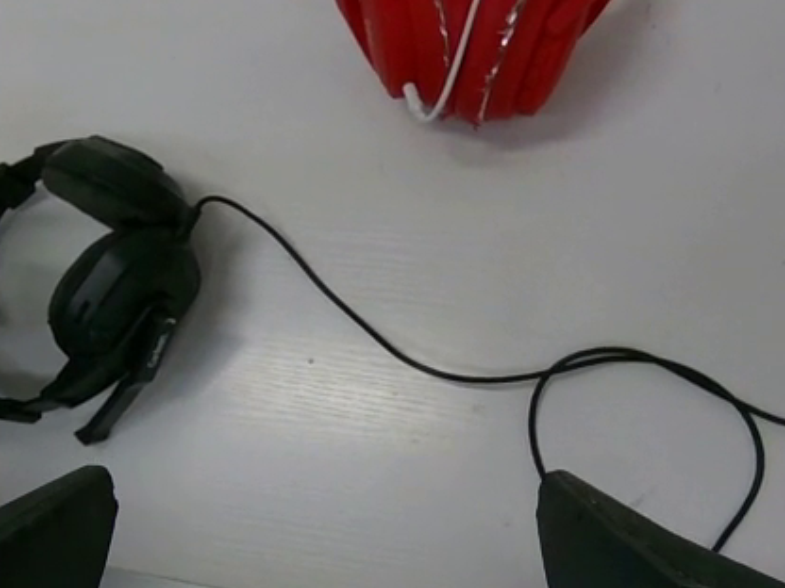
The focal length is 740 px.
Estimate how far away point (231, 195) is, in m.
0.453
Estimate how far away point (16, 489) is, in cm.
47.6
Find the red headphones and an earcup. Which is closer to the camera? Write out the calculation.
Red headphones: at (470, 48), depth ≈ 34.6 cm
Earcup: at (110, 179), depth ≈ 39.6 cm
Comparison: 34.6 < 39.6
Closer: red headphones
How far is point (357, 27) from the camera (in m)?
0.403
